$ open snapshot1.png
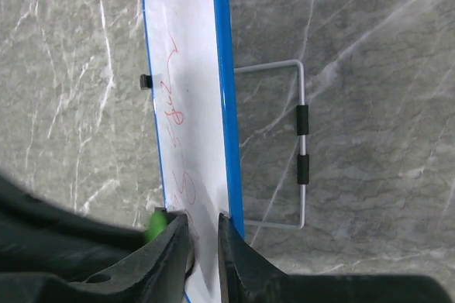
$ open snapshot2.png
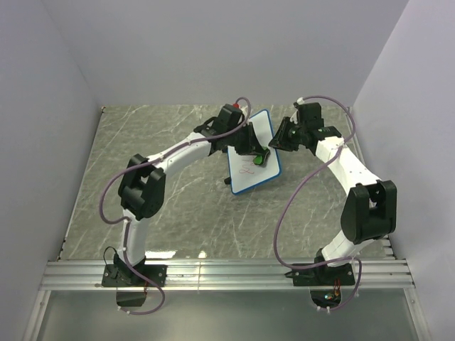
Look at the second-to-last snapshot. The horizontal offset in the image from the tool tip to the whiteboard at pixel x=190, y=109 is 0.9cm to the left.
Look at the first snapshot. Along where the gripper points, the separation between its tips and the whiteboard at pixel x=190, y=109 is 7.5cm.
